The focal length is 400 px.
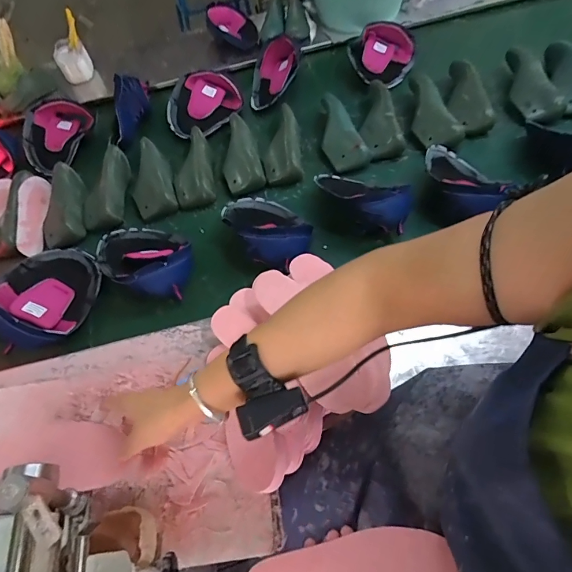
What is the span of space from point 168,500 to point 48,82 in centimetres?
120.6

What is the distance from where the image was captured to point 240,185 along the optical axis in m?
0.880

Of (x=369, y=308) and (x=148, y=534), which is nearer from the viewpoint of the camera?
(x=369, y=308)

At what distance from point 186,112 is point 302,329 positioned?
879 millimetres

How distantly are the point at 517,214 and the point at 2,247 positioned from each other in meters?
0.987

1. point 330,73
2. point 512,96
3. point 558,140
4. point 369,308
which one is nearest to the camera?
point 369,308

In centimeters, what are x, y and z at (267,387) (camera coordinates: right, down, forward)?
(-1.8, 10.3, 39.8)

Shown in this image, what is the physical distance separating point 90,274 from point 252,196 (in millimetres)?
388

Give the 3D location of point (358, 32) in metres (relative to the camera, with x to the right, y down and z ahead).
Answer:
(0.238, -0.833, 1.320)

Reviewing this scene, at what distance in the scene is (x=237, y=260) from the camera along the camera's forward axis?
32.06 inches

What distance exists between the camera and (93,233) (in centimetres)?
88.8

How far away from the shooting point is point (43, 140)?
1.063m

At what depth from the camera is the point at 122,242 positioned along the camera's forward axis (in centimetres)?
84.4

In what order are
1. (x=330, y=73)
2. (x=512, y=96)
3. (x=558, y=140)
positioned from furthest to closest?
(x=330, y=73)
(x=512, y=96)
(x=558, y=140)

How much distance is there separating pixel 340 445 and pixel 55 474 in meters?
0.357

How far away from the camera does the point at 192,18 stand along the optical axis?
7.031 feet

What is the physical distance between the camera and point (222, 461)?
0.571 meters

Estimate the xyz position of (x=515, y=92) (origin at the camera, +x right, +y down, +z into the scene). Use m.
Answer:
(0.551, -0.465, 0.964)

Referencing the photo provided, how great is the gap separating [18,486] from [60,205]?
698mm

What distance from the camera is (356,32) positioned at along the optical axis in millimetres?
1319

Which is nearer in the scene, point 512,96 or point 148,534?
point 148,534

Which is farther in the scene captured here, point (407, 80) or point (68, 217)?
point (407, 80)

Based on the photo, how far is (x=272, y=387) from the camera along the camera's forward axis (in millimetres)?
398
